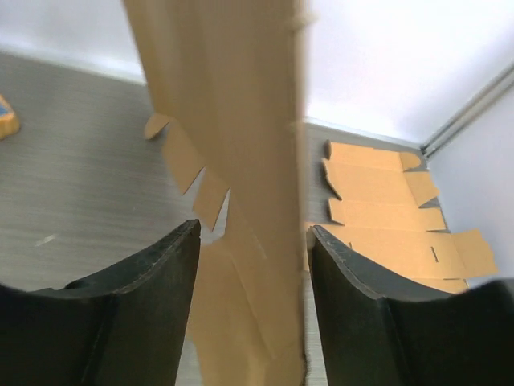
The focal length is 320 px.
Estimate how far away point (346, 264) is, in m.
0.095
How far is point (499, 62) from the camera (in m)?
0.578
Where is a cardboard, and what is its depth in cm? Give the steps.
Location: (381, 220)
Edges: (326, 171), (493, 260)
Span in the image = sqrt((493 - 326)^2 + (260 - 171)^2) = 189 px
Actual span: about 33.6 cm
Distance = focal length * actual span / span in the image = 320 * 33.6 / 189 = 56.9 cm
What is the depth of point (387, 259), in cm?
53.4
